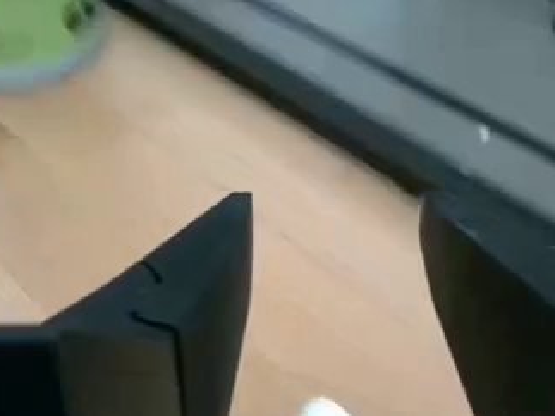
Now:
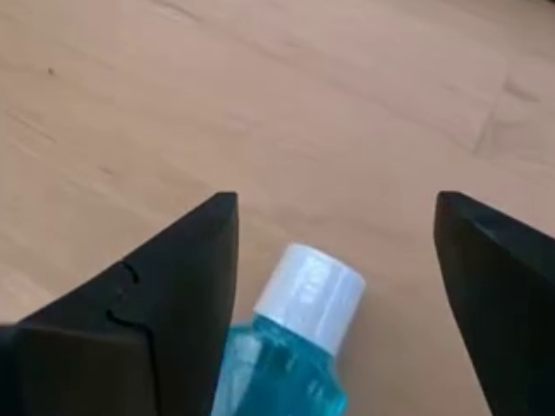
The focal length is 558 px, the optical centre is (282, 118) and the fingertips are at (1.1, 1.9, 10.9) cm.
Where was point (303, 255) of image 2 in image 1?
[318, 408]
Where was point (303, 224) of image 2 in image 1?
[322, 390]
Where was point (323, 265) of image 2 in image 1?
[333, 414]
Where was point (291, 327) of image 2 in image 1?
out of view
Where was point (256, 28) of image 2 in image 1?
[308, 239]
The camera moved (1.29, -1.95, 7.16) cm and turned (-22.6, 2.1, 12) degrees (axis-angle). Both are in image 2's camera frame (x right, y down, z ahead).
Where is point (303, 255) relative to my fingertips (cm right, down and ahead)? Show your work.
In image 1: (318, 408)
Lens distortion: small
Without the rotation = (318, 408) rotated by (22.6, -2.1, -12) degrees = (326, 157)
Parallax in y = 157 - 255 = -98 px
Pixels from centre = 157 - 118 = 39 px
Depth = (focal length * move down - pixels from centre * move ahead) / parallax = (558 * (-1.95) - 39 * 7.16) / (-98) = (-1088.1 - 279.24) / (-98) = -1367.34 / (-98) = 14.0 cm
Right of the camera = (x - centre x) * depth / focal length = (303 - 282) * 14.0 / 558 = 0.5 cm
Down from the camera = (y - centre y) * depth / focal length = (255 - 118) * 14.0 / 558 = 3.4 cm
From the fingertips = (right, down, depth) - fingertips = (0.5, 3.4, 14.0) - (1.1, 1.9, 10.9) = (-0.6, 1.5, 3.1) cm
Between the fingers? no
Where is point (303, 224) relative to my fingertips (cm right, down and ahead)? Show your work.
In image 1: (322, 390)
Lens distortion: small
Without the rotation = (322, 390) rotated by (22.6, -2.1, -12) degrees = (327, 142)
Parallax in y = 142 - 224 = -82 px
Pixels from centre = 142 - 118 = 24 px
Depth = (focal length * move down - pixels from centre * move ahead) / parallax = (558 * (-1.95) - 24 * 7.16) / (-82) = (-1088.1 - 171.84) / (-82) = -1259.94 / (-82) = 15.4 cm
Right of the camera = (x - centre x) * depth / focal length = (303 - 282) * 15.4 / 558 = 0.6 cm
Down from the camera = (y - centre y) * depth / focal length = (224 - 118) * 15.4 / 558 = 2.9 cm
From the fingertips = (right, down, depth) - fingertips = (0.6, 2.9, 15.4) - (1.1, 1.9, 10.9) = (-0.5, 1.0, 4.5) cm
Between the fingers? no
